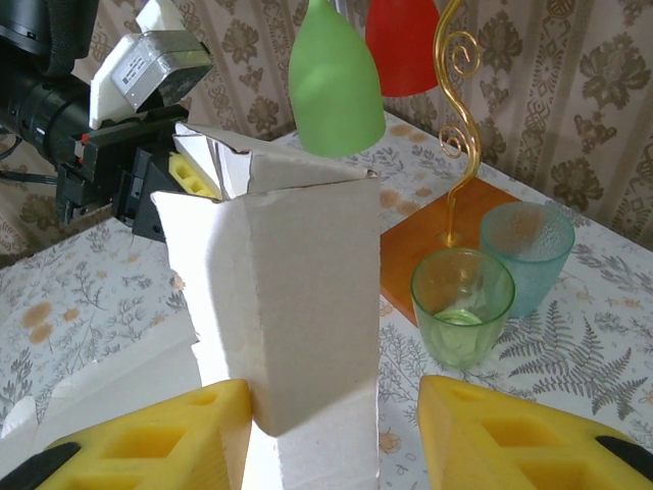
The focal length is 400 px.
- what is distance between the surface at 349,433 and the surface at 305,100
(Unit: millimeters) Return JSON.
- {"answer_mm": 280}
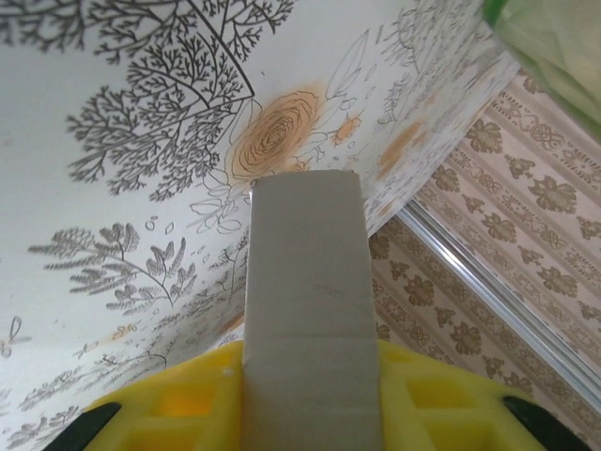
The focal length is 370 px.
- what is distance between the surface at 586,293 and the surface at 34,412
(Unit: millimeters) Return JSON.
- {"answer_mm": 754}
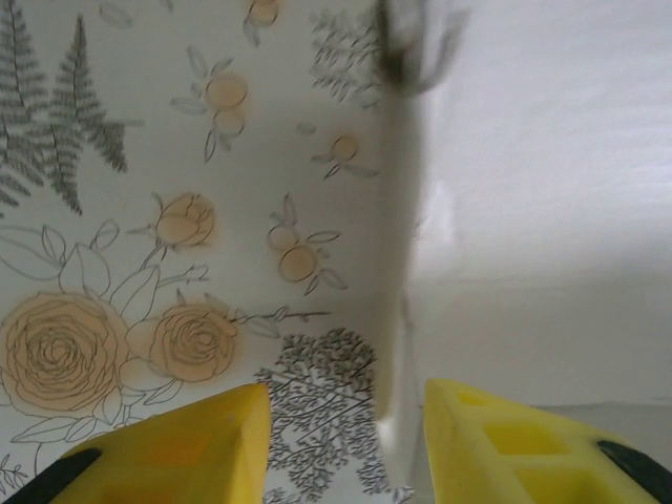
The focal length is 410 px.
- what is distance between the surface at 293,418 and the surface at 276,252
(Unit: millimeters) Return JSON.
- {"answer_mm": 57}
